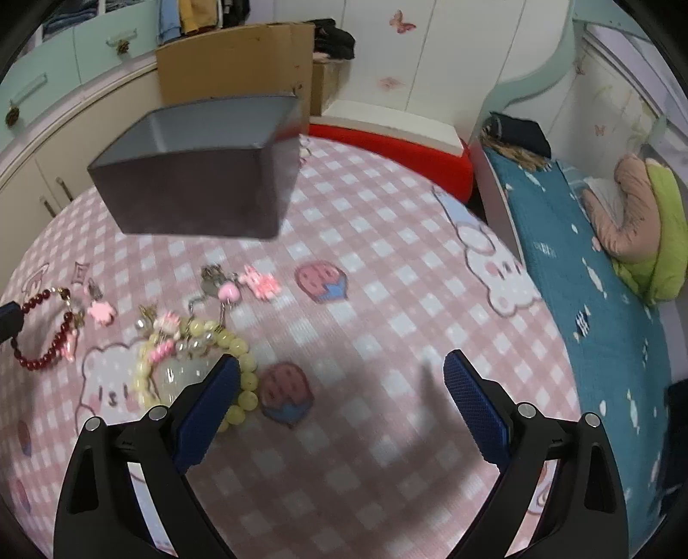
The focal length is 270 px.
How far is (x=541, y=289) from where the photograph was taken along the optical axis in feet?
1.808

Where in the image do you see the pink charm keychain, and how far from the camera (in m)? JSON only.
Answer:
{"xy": [229, 292], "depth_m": 0.142}

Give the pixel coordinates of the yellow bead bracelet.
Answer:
(193,366)

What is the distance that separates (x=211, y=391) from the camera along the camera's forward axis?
8.4 cm

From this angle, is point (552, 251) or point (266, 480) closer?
point (266, 480)

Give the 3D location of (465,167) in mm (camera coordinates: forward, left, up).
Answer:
(1003, -560, 526)

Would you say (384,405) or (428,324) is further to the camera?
(428,324)

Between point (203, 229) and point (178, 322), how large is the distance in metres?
0.066

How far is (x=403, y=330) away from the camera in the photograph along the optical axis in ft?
0.469

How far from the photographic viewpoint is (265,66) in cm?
50.6

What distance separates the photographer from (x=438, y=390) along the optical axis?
126 mm

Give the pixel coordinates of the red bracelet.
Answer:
(47,331)

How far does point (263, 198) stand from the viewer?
0.139 meters

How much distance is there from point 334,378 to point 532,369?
0.421 ft

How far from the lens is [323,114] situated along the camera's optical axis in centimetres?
100.6

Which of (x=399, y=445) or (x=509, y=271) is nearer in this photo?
(x=399, y=445)

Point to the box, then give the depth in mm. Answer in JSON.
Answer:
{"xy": [193, 171], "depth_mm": 120}

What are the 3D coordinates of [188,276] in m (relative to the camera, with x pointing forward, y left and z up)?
(0.149, 0.095, 0.006)

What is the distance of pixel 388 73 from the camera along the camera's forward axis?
1003 millimetres

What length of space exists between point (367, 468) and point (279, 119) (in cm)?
19.2

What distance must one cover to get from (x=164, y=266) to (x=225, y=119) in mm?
104
